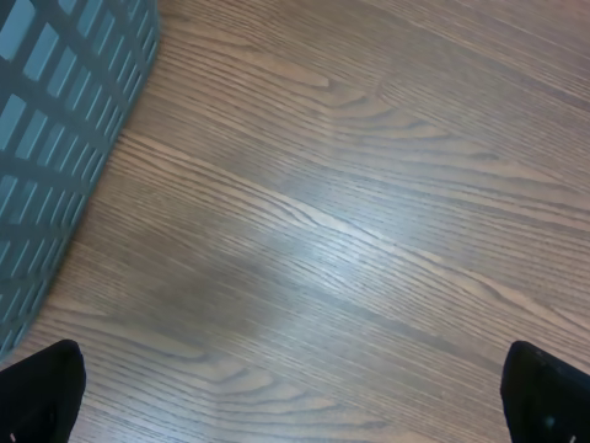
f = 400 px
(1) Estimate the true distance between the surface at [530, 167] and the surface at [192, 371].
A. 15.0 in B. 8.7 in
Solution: A
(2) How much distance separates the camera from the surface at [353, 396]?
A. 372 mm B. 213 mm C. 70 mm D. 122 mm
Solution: A
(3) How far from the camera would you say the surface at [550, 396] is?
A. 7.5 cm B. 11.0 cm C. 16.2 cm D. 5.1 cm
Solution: A
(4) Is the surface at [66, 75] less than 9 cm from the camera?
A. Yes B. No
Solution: B
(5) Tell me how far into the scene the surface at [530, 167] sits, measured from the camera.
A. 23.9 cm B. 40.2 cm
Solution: B
